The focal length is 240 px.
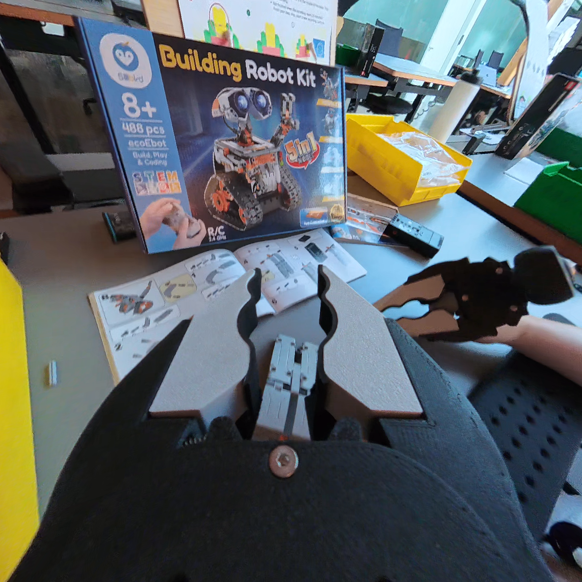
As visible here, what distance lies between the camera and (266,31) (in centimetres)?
36.9

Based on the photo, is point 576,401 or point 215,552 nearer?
point 215,552

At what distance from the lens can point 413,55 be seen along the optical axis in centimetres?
462.3

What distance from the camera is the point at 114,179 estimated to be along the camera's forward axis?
426 millimetres

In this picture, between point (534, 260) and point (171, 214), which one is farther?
point (171, 214)

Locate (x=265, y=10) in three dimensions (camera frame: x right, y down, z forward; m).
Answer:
(-0.037, -0.409, 0.356)

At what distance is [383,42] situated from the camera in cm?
253.3

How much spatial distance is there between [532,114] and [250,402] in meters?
1.425

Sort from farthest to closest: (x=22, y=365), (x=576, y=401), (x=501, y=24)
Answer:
1. (x=501, y=24)
2. (x=576, y=401)
3. (x=22, y=365)

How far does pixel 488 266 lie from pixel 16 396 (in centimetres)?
44.3

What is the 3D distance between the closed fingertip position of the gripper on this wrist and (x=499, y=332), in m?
0.306

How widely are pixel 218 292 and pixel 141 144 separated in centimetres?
18.2

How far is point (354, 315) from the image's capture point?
0.095 m

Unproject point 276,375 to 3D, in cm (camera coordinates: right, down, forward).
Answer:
(-1.4, 8.1, 23.4)

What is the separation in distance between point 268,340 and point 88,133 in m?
2.536

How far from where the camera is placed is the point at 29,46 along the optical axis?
0.971 metres

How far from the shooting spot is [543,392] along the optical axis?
30.1cm

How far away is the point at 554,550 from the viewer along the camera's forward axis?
231mm

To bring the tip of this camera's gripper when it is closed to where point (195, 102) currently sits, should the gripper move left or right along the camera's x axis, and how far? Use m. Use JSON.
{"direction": "left", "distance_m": 0.110}

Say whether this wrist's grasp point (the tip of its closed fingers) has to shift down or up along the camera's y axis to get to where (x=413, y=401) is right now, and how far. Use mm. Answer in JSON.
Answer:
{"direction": "down", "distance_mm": 44}

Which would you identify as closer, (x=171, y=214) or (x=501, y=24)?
(x=171, y=214)

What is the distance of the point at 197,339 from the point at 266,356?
0.203 meters

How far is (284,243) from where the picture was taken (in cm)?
40.7

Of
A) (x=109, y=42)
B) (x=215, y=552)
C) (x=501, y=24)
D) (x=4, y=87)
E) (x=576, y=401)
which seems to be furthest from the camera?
(x=501, y=24)

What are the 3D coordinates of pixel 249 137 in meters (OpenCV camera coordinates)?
(-0.055, -0.201, 0.318)

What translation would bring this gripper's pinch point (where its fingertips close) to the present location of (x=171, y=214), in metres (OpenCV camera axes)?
(-0.146, -0.079, 0.145)

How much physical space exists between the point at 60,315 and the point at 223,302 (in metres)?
0.271
